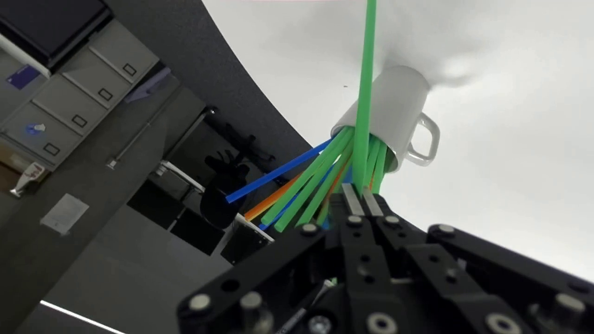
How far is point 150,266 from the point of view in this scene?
3313mm

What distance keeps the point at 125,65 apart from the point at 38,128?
2.828 feet

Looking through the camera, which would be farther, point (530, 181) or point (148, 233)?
point (148, 233)

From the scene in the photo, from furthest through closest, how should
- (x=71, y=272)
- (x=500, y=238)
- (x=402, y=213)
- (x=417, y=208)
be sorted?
(x=71, y=272), (x=402, y=213), (x=417, y=208), (x=500, y=238)

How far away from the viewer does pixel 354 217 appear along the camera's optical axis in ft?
0.42

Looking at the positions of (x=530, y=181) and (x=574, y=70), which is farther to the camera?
(x=530, y=181)

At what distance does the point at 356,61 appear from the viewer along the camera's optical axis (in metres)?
0.41

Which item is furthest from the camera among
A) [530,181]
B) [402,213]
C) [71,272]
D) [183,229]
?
[183,229]

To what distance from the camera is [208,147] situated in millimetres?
3593

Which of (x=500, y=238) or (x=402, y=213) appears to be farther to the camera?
(x=402, y=213)

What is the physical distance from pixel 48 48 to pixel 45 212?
4.488ft

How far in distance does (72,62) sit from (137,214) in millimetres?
1479

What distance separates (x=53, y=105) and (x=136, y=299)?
6.630ft

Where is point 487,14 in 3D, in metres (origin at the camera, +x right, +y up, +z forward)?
(0.168, 0.131, 0.274)

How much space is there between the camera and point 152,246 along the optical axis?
3308 millimetres

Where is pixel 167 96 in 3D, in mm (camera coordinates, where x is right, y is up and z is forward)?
(-1242, 702, 3170)

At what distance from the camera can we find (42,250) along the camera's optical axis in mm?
2762

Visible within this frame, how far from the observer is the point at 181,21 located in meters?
2.13

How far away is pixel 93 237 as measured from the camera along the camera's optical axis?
9.700 feet

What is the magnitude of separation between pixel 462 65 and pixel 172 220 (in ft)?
11.36

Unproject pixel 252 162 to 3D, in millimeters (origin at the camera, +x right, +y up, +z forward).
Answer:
(-508, 50, 4077)

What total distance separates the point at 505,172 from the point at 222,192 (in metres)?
2.77

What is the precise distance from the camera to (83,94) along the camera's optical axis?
8.871 feet
